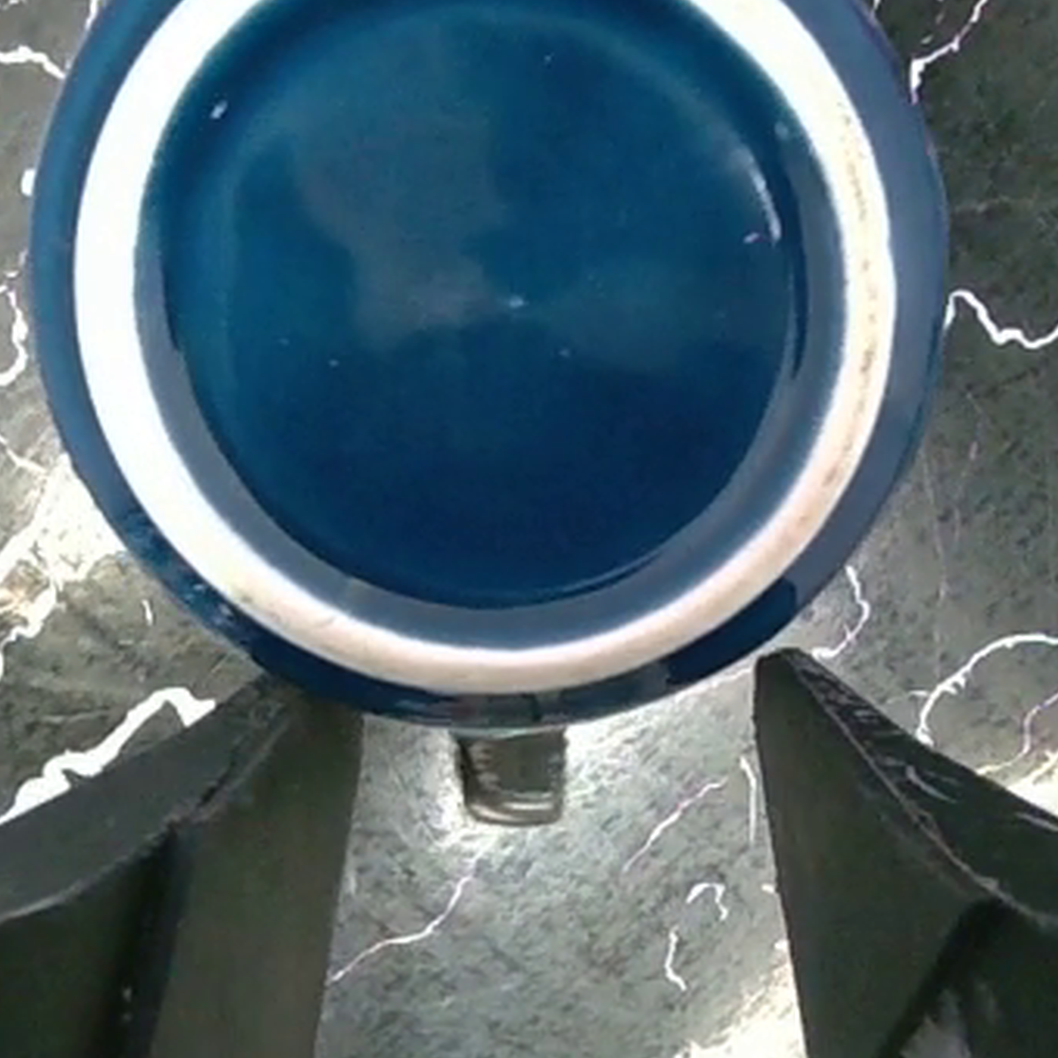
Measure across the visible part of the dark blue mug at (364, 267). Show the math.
True size ≈ 8.4 cm
Edge pixels: (32, 267), (941, 267)
Size in pixels = 941 - 32 = 909 px
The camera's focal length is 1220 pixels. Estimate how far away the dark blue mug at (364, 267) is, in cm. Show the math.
Depth = focal length * true size / size in pixels = 1220 * 8.4 / 909 = 11.3 cm
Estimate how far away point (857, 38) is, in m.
0.109
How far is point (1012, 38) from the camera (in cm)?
17.8
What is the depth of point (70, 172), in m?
0.107
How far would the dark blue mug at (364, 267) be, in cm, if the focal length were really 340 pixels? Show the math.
Depth = focal length * true size / size in pixels = 340 * 8.4 / 909 = 3.1 cm
